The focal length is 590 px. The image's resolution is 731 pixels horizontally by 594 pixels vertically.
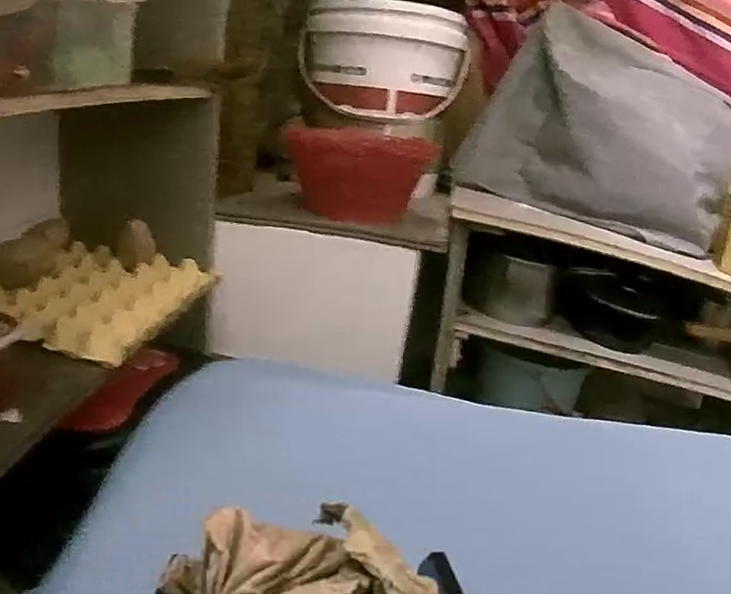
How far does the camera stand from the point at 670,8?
1.07m

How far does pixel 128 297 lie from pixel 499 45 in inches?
37.24

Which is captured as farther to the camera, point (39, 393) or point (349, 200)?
point (349, 200)

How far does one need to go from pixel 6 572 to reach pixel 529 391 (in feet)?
3.25

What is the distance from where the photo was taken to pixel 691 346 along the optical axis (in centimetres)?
102.8

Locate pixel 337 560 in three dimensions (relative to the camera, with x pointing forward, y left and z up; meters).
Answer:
(0.098, 0.005, -0.047)

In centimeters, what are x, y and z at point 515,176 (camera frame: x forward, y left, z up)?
(107.6, -28.0, 23.3)

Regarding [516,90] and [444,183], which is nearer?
[516,90]

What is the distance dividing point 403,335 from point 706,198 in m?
0.59

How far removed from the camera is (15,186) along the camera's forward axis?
74.1 centimetres

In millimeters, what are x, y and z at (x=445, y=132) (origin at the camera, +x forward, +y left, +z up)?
(1146, -162, 332)

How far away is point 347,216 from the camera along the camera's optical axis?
0.89 metres

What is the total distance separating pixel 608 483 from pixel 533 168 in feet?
2.58

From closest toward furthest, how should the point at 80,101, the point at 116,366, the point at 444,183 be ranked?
the point at 80,101, the point at 116,366, the point at 444,183

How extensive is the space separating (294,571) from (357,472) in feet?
0.88

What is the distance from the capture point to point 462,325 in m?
1.01

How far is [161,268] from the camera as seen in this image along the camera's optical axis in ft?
2.65

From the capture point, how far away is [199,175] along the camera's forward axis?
81.2 centimetres

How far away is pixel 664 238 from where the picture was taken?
3.094 feet

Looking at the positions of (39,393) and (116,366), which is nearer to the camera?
(39,393)

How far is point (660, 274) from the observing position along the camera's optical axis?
102.3 centimetres

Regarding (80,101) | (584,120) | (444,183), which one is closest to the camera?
(80,101)

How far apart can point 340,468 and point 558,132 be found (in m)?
0.83
